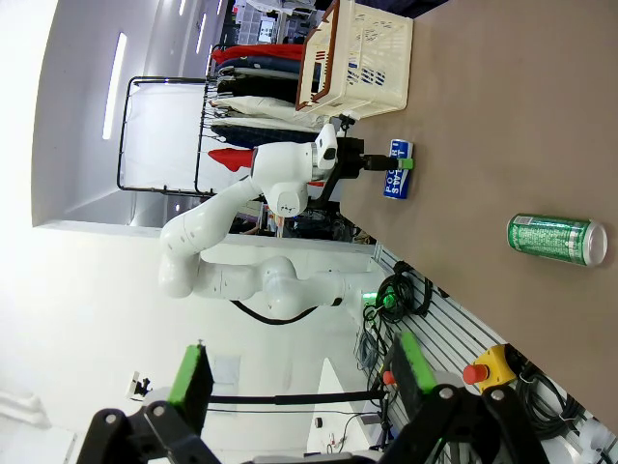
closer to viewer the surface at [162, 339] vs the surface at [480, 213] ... the surface at [480, 213]
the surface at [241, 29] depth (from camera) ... 5.8 m
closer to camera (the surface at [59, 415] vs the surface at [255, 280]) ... the surface at [255, 280]
